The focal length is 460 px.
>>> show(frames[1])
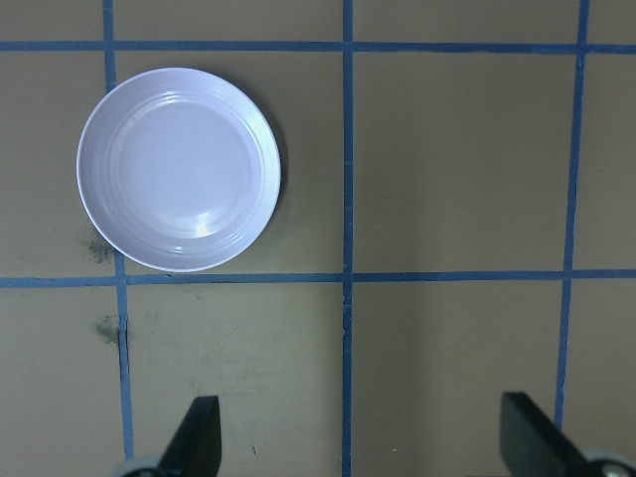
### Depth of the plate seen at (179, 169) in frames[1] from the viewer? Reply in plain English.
Around 473 mm.

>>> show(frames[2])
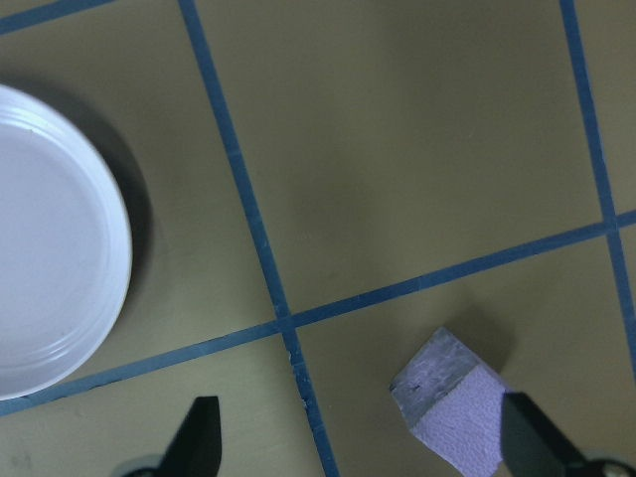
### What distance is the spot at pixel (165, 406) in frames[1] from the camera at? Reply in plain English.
501 mm from the camera.

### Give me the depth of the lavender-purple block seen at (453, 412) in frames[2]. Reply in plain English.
Approximately 269 mm.

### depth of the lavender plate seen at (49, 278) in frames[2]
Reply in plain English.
It's roughly 308 mm from the lens.

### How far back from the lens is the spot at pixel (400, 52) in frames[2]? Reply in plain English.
I'd say 303 mm.

